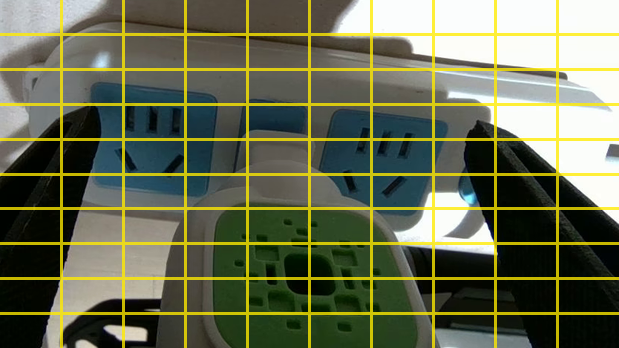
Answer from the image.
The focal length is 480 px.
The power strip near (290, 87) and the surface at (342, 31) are 2.6 centimetres apart.
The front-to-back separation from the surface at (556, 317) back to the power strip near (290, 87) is 3.3 centimetres.
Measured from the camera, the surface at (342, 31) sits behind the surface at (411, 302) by 5.5 centimetres.
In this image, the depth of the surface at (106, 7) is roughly 12.7 centimetres.
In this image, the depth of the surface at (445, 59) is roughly 14.9 centimetres.
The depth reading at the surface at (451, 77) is 14.0 centimetres.
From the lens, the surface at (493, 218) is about 11.6 centimetres away.
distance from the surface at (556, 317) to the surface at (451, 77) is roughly 6.9 centimetres
